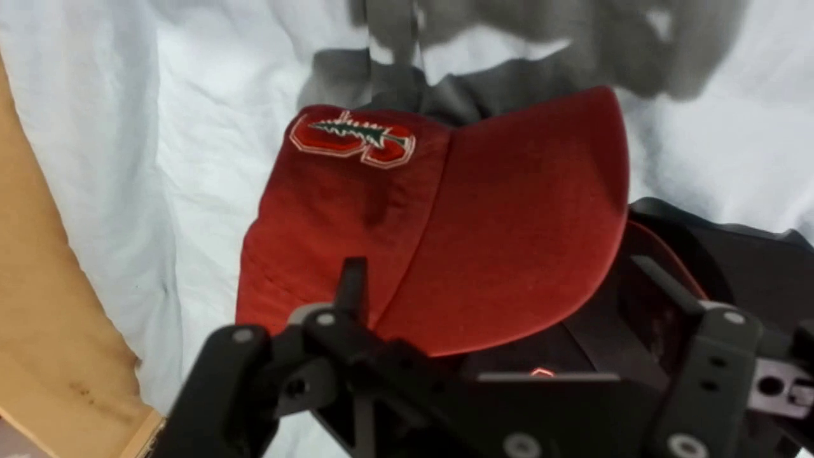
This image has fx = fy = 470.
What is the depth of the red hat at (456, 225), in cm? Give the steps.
Physical span ≈ 15.5 cm
Edge pixels: (245, 239), (625, 214)
Span in pixels = √((625 - 245)² + (239 - 214)²) = 381 px
Distance from the camera = focal length · physical span / span in pixels = 470 · 15.5 / 381 = 19.1 cm
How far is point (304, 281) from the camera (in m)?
0.195
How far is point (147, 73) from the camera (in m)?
0.296
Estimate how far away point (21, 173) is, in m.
0.364
